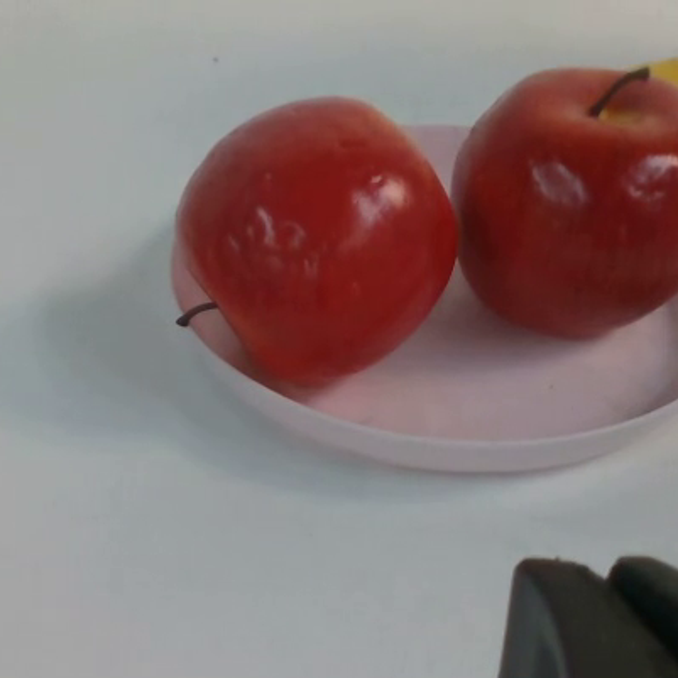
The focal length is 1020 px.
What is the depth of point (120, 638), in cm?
26.3
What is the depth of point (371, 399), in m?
0.319
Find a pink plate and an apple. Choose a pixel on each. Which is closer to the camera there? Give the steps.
Pink plate: pixel (484, 396), depth: about 31.6 cm
Apple: pixel (315, 220), depth: about 26.4 cm
Comparison: 26.4 < 31.6
Answer: apple
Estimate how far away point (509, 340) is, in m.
0.335
